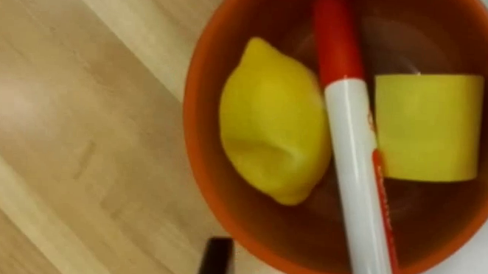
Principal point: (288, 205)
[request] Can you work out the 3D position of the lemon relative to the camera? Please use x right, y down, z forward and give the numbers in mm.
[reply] (-4, -29, 198)
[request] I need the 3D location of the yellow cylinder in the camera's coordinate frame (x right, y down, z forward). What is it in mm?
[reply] (49, -26, 185)
